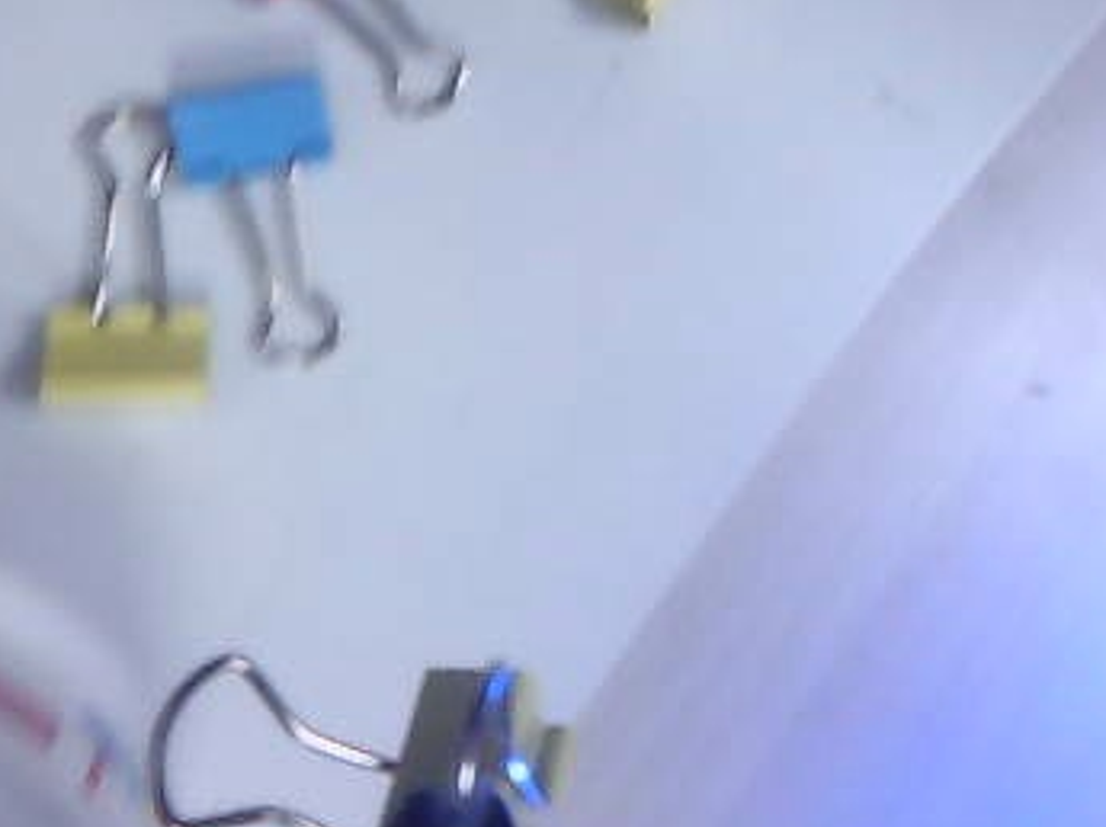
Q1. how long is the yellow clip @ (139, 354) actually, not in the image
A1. 0.025 metres.

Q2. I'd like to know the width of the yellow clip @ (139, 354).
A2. 0.017 metres.

